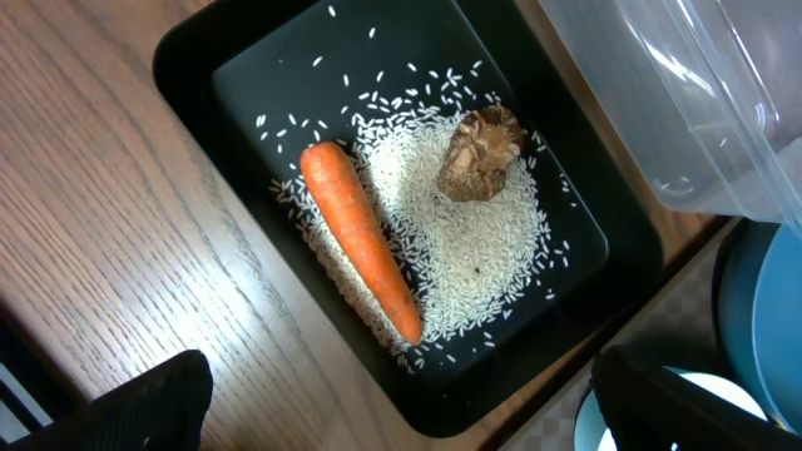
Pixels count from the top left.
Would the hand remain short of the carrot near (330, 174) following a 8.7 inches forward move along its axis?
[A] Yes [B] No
B
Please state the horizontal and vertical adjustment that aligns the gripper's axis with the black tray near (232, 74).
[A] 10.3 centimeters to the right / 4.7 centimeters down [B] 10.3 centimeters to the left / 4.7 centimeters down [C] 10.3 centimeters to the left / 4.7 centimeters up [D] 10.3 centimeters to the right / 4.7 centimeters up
C
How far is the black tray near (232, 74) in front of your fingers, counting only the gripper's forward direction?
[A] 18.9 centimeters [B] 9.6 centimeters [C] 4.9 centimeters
A
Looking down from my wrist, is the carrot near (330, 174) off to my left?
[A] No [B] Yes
B
